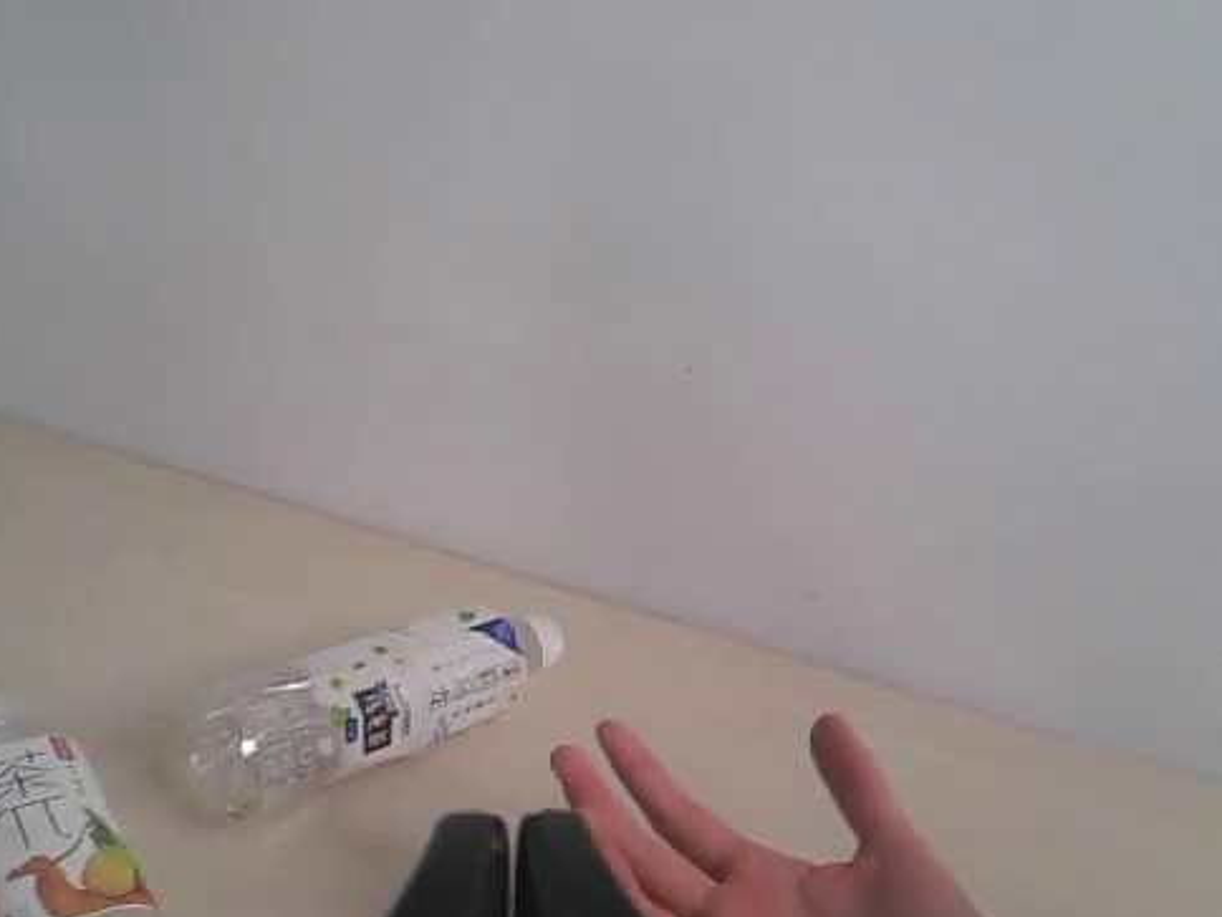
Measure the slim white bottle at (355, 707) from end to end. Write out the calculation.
Actual size ~ 21.5 cm
Edges: (183, 772), (559, 631)
Size in the image = sqrt((559 - 183)**2 + (772 - 631)**2) = 402 px
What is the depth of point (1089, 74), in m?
0.552
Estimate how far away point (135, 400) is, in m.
0.896
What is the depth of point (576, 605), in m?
0.784
